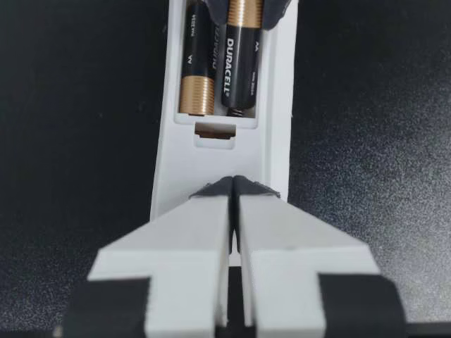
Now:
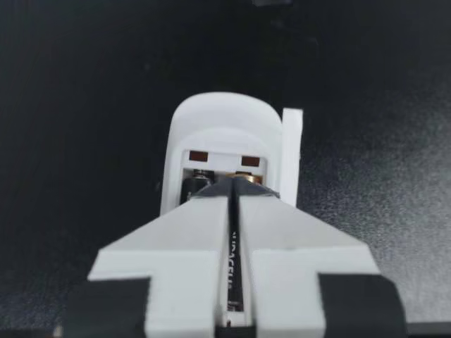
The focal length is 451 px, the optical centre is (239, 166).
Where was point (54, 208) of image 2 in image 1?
[67, 43]
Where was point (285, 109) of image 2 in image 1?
out of view
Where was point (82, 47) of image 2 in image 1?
out of view
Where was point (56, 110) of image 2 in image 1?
out of view
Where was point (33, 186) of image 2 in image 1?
[46, 24]
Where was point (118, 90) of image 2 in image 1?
out of view
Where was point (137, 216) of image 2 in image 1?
[145, 48]
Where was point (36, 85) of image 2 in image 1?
out of view
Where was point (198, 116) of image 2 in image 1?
out of view
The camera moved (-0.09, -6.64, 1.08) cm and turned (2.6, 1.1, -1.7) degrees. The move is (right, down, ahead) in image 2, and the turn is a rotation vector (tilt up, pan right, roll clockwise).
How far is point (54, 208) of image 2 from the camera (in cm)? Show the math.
In image 1: (67, 43)
Lens distortion: small
Without the rotation = (67, 43) rotated by (-2.6, -1.1, 1.7) degrees = (62, 59)
Shift in y = 59 - 208 = -149 px
Pixels from centre = 59 - 166 = -107 px
Depth = (focal length × move down - pixels from centre × move ahead) / shift = (451 × (-6.64) - (-107) × 1.08) / (-149) = (-2994.64 - (-115.56)) / (-149) = -2879.08 / (-149) = 19.3 cm
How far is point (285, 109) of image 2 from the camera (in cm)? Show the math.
In image 1: out of view, so can't triangulate
Depth ≈ 20.5 cm
